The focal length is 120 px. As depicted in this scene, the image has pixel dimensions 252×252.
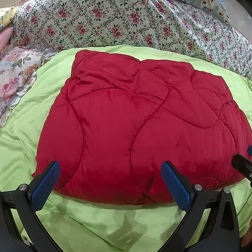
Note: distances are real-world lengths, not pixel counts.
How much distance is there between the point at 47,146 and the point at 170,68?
0.282 metres

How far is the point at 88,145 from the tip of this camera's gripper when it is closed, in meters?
0.032

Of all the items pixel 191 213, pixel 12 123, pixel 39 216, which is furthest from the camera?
pixel 12 123

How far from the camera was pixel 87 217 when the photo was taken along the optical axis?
0.509ft

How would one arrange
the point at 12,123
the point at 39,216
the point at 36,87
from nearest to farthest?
the point at 39,216 < the point at 12,123 < the point at 36,87

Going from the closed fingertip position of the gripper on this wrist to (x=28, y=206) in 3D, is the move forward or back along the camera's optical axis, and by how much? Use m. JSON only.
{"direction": "back", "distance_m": 0.093}

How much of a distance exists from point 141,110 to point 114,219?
0.186 meters

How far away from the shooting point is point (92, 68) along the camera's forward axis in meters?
0.205

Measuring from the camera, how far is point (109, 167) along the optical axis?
0.432 ft

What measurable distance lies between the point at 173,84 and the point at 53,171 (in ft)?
0.760

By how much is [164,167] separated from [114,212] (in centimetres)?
14.0

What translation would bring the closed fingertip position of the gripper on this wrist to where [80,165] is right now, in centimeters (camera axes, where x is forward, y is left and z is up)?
(0.3, 3.8, -1.2)

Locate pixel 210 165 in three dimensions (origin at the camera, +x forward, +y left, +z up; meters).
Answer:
(0.134, -0.124, -0.055)

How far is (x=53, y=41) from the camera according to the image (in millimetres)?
364

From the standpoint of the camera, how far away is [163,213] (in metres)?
0.170

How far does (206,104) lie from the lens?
186 mm

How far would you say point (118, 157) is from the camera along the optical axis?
13.5cm

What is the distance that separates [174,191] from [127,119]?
0.104 metres

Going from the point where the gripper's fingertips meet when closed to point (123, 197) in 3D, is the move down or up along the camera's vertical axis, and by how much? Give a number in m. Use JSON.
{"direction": "down", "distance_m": 0.056}

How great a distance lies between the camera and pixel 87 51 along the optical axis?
23.2 centimetres

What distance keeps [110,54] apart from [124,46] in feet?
0.828

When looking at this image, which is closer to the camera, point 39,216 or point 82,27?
point 39,216

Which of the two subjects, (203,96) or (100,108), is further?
(203,96)

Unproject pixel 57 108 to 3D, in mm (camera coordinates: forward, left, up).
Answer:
(169, 110, 29)

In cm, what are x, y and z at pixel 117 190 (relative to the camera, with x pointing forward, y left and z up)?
(13.2, 0.8, -8.0)

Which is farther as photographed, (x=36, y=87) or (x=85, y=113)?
(x=36, y=87)

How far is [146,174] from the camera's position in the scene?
0.433 ft
